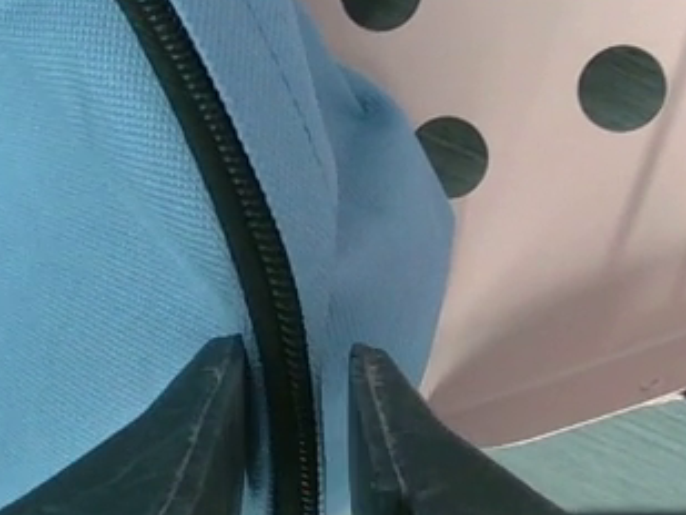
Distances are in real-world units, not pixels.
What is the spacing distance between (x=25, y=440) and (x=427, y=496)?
0.16 m

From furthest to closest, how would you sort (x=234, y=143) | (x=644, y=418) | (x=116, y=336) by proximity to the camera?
(x=644, y=418) → (x=116, y=336) → (x=234, y=143)

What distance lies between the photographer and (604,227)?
0.23 meters

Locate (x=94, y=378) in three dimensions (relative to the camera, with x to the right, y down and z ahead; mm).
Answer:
(-54, 26, 208)

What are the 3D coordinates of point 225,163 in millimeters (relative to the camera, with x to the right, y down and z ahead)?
(-17, -14, 140)

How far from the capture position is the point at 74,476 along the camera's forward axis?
91 millimetres

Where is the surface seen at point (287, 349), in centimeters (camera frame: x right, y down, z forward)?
(-0.8, 1.4, 14.3)

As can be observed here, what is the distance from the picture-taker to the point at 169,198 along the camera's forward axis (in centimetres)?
15.3

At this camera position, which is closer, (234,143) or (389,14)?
(234,143)

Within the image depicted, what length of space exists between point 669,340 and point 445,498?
0.15m

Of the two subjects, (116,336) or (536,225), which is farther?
(536,225)

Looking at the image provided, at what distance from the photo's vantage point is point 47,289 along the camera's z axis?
20.8 centimetres

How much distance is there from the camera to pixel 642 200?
22.5 cm

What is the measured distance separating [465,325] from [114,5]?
0.12 metres

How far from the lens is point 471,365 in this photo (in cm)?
23.5

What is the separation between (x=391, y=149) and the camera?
0.21 m

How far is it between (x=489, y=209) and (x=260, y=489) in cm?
10.5

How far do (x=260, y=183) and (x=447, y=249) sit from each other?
8.8 centimetres

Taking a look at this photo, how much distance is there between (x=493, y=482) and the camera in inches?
3.58

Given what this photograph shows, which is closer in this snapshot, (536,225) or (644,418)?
(536,225)

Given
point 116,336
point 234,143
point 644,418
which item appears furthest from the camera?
point 644,418

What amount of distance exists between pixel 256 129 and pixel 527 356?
11.4cm

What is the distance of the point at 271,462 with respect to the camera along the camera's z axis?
0.15 meters
